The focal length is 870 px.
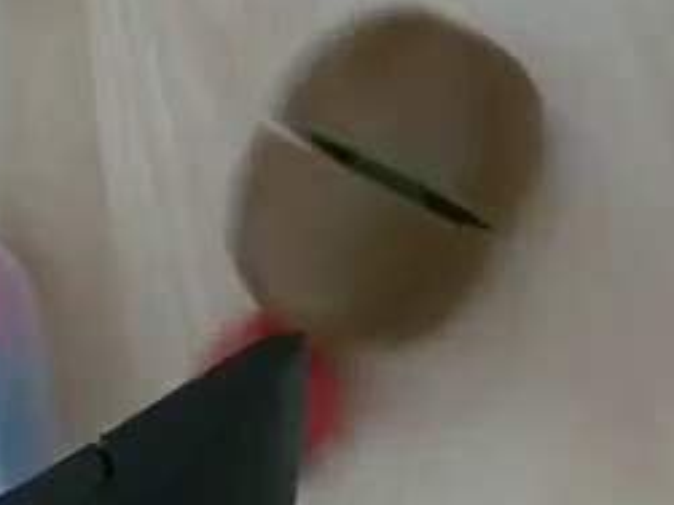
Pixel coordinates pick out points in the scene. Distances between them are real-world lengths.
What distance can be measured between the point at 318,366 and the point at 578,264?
0.06 metres

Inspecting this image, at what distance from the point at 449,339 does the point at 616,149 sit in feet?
0.18

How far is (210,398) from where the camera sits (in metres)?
0.09

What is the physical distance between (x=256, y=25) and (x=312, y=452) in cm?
9.5

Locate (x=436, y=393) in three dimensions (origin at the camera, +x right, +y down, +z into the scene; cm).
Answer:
(2.2, 3.0, 18.8)

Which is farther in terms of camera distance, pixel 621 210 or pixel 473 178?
pixel 621 210

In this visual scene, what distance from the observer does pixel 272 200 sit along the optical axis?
0.15 m

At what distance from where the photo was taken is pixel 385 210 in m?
0.15

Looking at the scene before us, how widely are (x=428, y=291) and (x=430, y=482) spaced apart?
56mm

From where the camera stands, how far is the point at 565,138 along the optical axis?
177 mm

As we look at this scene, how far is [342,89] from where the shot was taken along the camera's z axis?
0.488 feet

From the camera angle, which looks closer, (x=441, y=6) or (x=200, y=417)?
(x=200, y=417)

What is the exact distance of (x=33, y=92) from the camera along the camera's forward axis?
0.709 ft

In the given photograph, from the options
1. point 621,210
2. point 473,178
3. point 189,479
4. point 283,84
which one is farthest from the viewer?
point 283,84

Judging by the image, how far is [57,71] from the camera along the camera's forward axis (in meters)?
0.21

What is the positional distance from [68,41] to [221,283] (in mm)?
69

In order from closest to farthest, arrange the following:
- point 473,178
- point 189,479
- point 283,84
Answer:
point 189,479 → point 473,178 → point 283,84

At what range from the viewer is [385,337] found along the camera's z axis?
0.16 meters

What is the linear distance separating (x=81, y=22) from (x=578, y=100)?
0.12m

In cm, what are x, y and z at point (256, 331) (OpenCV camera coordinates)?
(-1.6, 1.6, 18.2)

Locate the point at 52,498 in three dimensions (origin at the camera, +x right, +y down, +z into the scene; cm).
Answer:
(-2.1, 1.8, 6.9)

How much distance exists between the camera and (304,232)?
0.496 ft

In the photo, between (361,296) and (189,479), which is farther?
(361,296)
